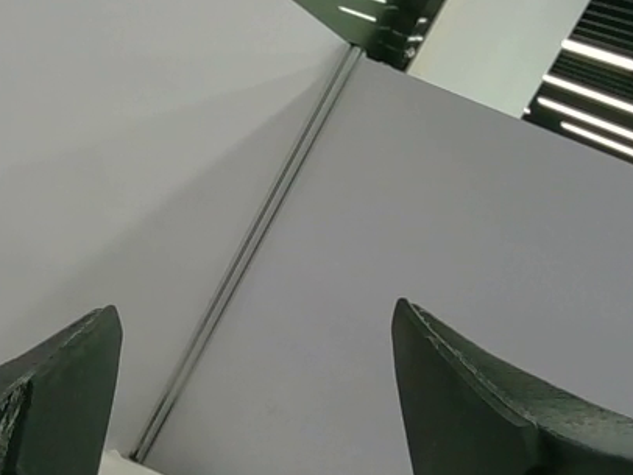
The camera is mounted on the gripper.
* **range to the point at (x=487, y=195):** 98.6cm.
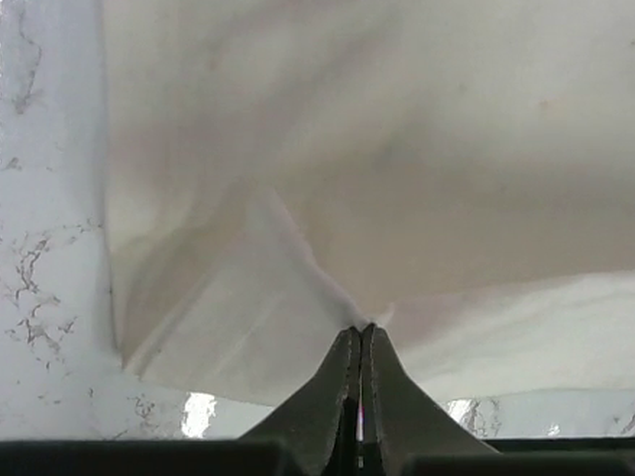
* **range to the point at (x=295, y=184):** 21.6cm.
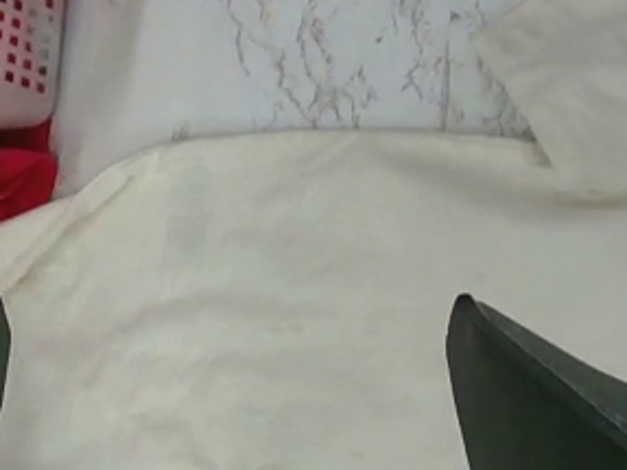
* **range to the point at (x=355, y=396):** 37.6cm.
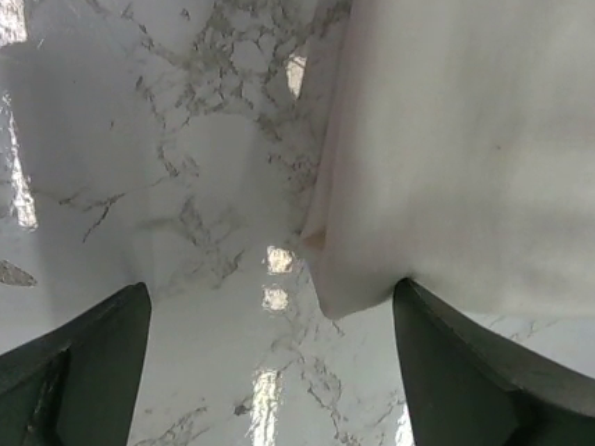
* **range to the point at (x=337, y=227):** 13.9cm.
